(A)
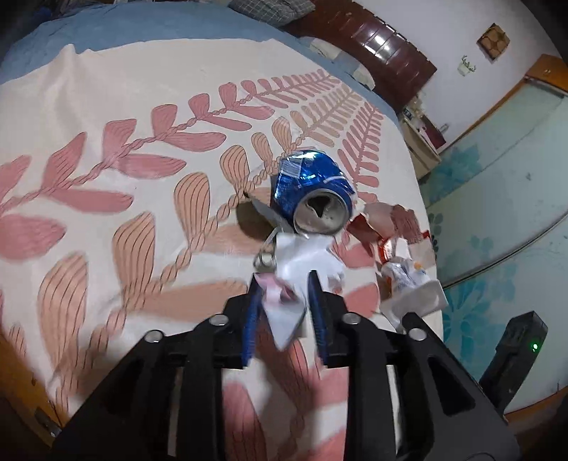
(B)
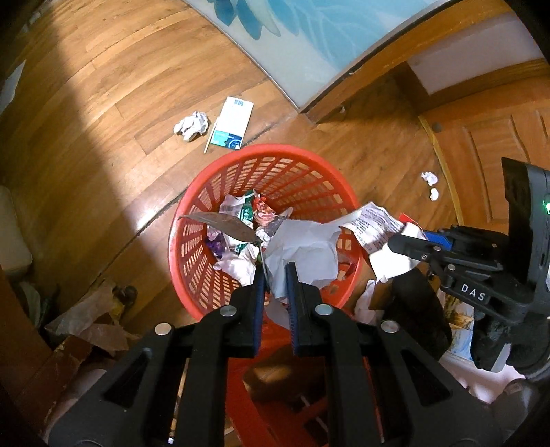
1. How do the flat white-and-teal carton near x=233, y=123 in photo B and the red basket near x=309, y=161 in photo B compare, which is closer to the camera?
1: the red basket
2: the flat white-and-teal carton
1: the red basket
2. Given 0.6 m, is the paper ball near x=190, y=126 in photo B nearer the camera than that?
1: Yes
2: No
1: Yes
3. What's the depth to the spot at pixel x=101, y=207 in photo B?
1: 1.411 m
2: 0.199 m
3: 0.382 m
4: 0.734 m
3: 0.382 m
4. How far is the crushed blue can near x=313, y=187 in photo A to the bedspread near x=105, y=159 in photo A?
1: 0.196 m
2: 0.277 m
1: 0.196 m
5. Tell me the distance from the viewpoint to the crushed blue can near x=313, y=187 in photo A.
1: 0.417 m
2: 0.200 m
2: 0.200 m
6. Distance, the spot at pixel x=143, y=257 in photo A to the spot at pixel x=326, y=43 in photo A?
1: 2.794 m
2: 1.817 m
2: 1.817 m
